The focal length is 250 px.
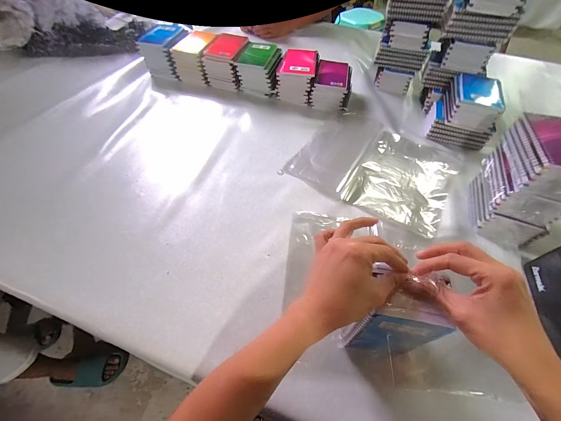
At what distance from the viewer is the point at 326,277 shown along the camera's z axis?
23.7 cm

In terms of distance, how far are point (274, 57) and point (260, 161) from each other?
311 millimetres

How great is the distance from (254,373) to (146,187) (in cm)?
40.9

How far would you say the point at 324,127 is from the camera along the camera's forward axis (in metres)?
0.63

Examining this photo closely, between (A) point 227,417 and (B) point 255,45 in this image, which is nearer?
(A) point 227,417

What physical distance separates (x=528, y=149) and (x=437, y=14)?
41.7cm

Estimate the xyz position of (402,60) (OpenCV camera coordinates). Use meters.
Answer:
(0.330, -0.405, 0.673)

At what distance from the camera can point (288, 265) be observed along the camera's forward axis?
0.42m

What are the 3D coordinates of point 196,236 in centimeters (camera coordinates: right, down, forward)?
(-15.0, 4.5, 44.1)

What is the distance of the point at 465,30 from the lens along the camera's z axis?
1.775ft

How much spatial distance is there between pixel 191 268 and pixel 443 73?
716mm

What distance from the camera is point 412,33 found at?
613 mm

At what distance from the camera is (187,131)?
0.62m

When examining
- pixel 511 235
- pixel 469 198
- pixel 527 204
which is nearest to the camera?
pixel 527 204

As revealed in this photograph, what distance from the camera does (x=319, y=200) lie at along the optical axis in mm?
497

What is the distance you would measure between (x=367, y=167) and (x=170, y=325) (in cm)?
47.7

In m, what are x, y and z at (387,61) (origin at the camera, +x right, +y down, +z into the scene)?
(0.295, -0.411, 0.689)

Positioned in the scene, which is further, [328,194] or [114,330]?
[328,194]

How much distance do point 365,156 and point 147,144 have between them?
0.50 meters

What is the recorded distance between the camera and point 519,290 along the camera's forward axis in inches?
8.26

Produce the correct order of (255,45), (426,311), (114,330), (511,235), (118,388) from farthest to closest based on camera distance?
(118,388) → (255,45) → (511,235) → (114,330) → (426,311)

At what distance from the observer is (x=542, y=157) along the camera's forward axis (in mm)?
350

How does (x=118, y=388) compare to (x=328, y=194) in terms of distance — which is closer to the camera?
(x=328, y=194)
